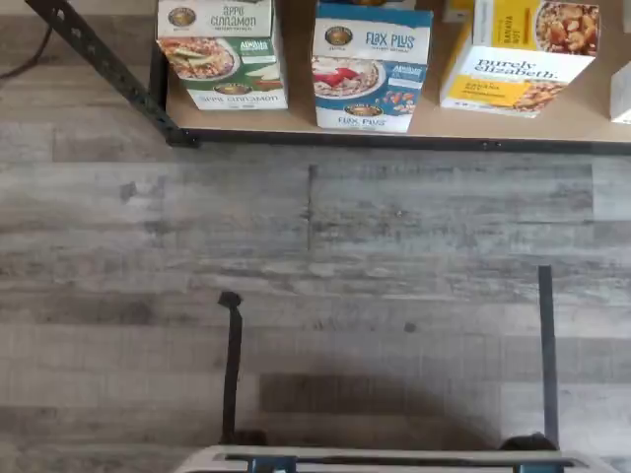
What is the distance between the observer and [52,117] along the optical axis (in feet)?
3.07

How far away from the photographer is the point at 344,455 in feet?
2.00

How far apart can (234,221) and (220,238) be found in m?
0.03

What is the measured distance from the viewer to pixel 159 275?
90.1 cm

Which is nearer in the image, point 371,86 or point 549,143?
point 371,86

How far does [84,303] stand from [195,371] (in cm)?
19.9

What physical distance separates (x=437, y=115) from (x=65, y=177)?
57.0 centimetres

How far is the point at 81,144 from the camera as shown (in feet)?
3.05

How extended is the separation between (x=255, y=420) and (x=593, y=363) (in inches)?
19.50

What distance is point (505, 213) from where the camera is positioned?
88.6 cm

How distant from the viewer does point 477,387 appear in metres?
0.86

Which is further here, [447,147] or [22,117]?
[22,117]

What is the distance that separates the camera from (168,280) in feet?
2.95

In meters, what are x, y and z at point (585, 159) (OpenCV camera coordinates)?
(0.389, -0.132, 0.892)

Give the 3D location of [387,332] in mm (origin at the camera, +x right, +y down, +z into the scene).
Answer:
(95, 126, 876)

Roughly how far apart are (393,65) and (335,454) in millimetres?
411

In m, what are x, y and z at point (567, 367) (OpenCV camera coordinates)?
(0.351, 0.172, 0.862)

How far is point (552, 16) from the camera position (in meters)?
0.63

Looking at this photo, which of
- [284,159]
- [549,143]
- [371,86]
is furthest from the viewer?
[284,159]

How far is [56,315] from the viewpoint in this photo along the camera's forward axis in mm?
903

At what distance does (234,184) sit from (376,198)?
0.22 m

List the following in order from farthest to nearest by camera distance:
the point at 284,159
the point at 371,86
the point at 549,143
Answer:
the point at 284,159 → the point at 549,143 → the point at 371,86
